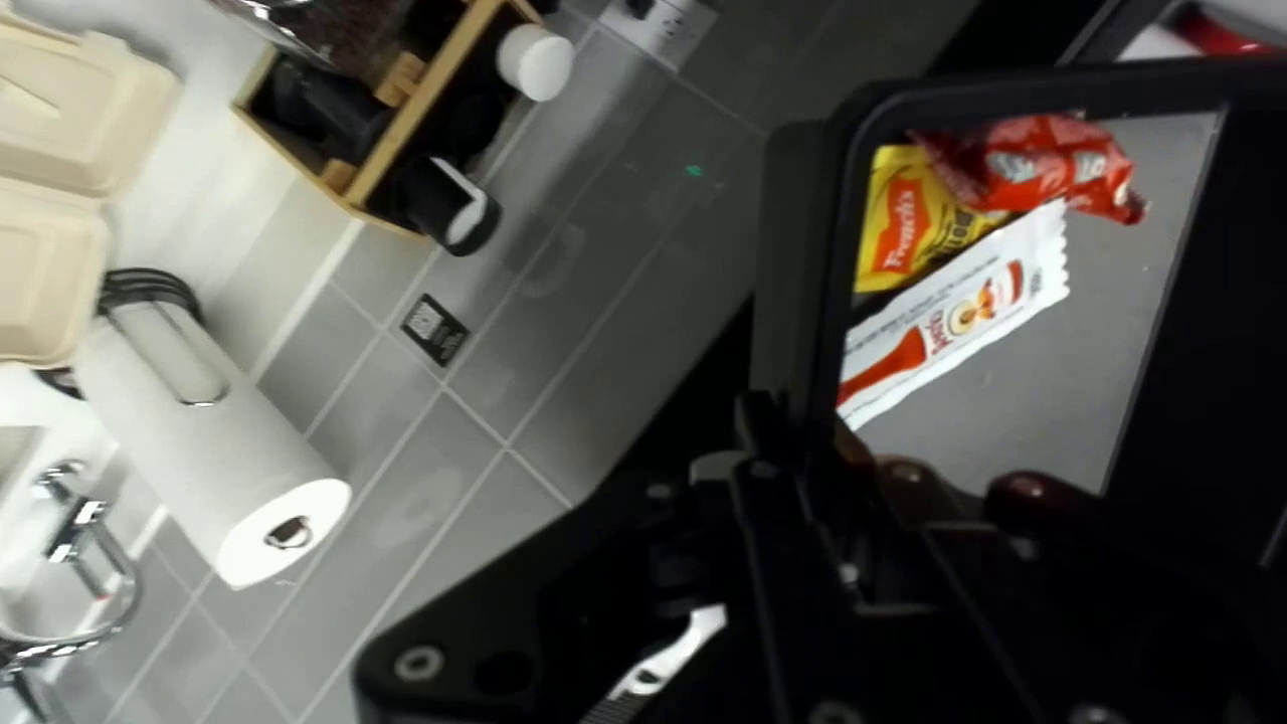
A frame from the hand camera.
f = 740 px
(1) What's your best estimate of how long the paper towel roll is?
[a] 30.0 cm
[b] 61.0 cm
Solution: [a] 30.0 cm
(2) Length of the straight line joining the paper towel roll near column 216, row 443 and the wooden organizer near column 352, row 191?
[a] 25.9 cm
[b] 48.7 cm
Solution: [a] 25.9 cm
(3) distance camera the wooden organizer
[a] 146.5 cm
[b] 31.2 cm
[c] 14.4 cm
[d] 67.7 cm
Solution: [d] 67.7 cm
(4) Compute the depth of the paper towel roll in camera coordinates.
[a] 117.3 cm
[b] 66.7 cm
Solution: [b] 66.7 cm
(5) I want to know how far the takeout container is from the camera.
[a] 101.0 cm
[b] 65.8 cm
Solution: [b] 65.8 cm
